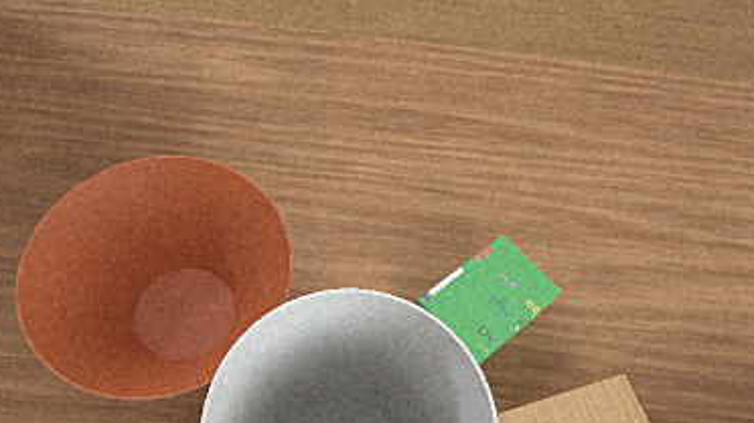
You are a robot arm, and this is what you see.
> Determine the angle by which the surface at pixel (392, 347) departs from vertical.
About 1°.
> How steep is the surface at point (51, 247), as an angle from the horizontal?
About 62°.
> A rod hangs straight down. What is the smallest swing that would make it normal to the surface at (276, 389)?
About 87°.
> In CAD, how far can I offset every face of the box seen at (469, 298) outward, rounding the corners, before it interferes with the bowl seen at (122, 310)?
About 8 centimeters.
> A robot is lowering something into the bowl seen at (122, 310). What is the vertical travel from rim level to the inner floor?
About 6 centimeters.
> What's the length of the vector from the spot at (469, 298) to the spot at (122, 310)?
About 20 centimeters.
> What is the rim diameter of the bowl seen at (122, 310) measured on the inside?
About 13 centimeters.
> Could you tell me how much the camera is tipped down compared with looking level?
About 59°.
